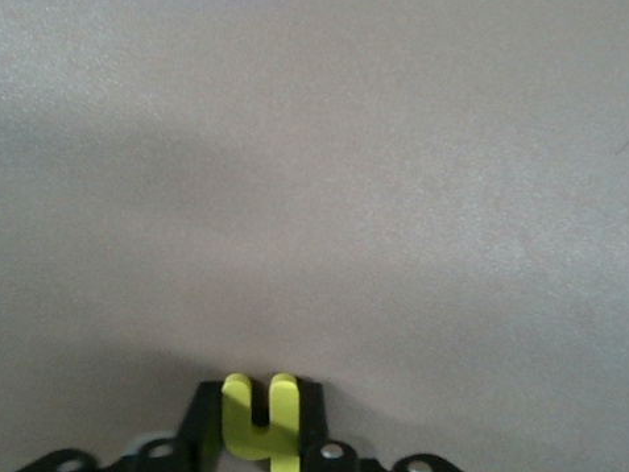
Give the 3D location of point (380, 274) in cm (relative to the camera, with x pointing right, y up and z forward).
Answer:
(2.0, -1.2, 15.7)

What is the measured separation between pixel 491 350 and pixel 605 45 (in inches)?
3.90

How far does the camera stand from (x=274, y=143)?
151 mm

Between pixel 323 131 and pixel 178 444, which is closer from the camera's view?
pixel 178 444

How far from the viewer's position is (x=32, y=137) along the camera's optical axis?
0.145 m

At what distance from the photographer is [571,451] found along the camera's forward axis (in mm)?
167

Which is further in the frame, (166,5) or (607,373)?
(607,373)

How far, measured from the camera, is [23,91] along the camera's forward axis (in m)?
0.143

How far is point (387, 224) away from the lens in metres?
0.156

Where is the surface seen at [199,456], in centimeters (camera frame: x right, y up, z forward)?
(-2.8, -5.5, 12.5)

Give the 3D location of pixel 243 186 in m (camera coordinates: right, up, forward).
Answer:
(-0.021, 0.015, 0.151)

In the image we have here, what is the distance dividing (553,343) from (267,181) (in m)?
0.103

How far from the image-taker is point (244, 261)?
0.502ft

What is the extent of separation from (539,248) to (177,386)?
119 mm

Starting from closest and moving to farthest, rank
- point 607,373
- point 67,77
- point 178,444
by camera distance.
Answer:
point 178,444 → point 67,77 → point 607,373

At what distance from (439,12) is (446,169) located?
0.152 ft

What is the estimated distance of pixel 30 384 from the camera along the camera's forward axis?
15.1cm

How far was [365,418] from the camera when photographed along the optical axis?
160 millimetres

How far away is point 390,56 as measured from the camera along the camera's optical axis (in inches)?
5.97

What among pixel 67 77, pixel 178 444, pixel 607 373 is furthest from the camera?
pixel 607 373

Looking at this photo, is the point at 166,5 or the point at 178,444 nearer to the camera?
the point at 178,444

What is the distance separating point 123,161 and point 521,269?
12.5 centimetres

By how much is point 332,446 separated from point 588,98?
0.126 meters
